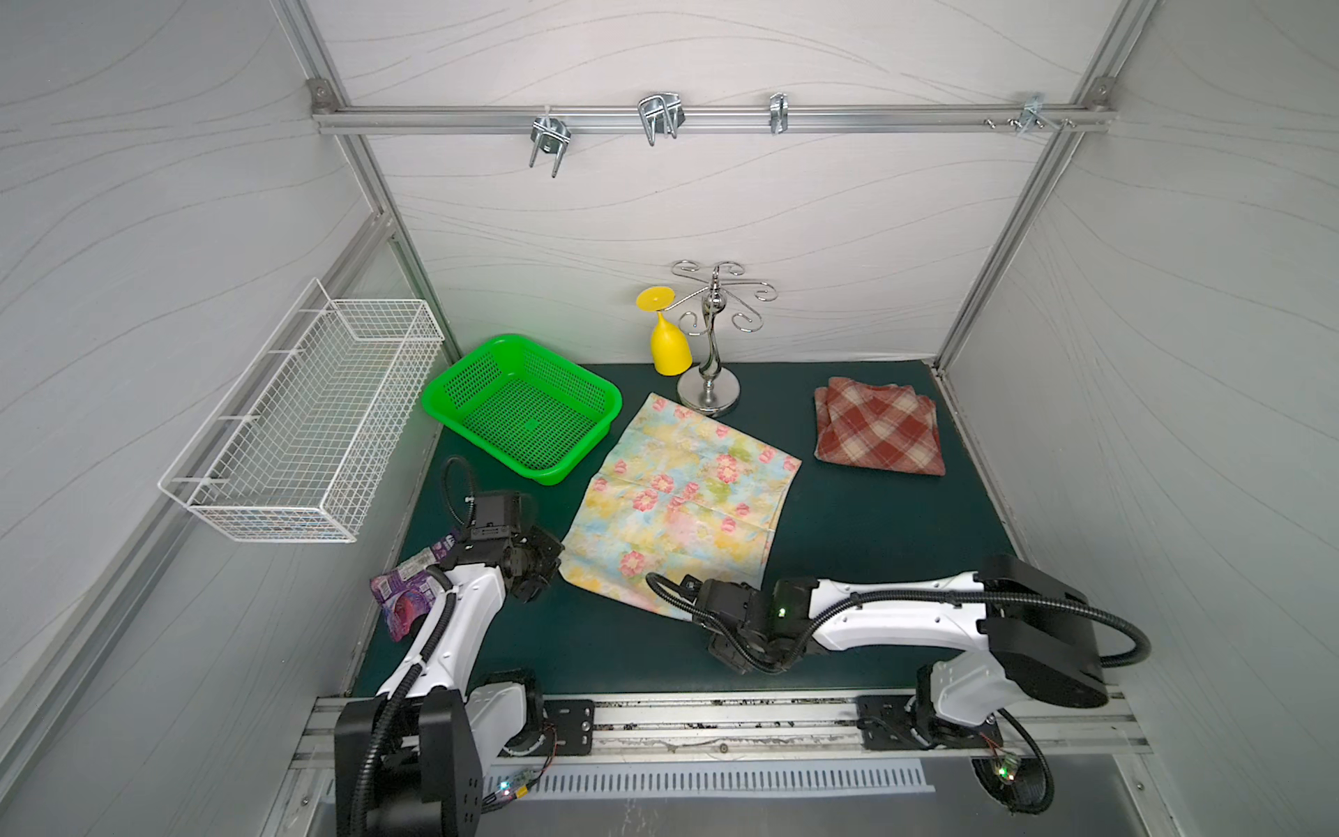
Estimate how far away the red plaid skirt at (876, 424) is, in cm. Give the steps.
Real size ≈ 26.7 cm
Edge pixels: (813, 416), (939, 432)
Size in pixels = √((939 − 813)² + (432 − 416)²) = 127 px
Focal length ≈ 510 px
Depth = focal length × real size ÷ size in pixels = 510 × 26.7 ÷ 127 = 107.2 cm
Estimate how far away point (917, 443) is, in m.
1.055
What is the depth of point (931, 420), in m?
1.109
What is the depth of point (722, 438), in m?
1.093
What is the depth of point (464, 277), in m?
1.072
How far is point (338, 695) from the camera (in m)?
0.821
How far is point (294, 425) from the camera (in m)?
0.699
